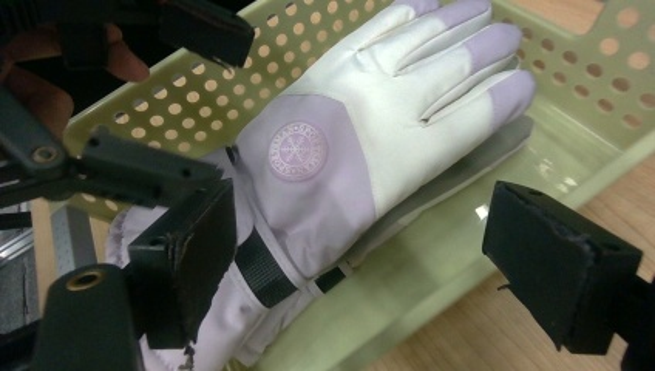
Put a dot at the midpoint of the glove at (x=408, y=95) and the round embossed badge: is the round embossed badge to the dot's right or left? Return JSON.
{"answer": "left"}

Which is horizontally closer to the right edge of the image, the round embossed badge or the glove? Return JSON.
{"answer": "the glove"}

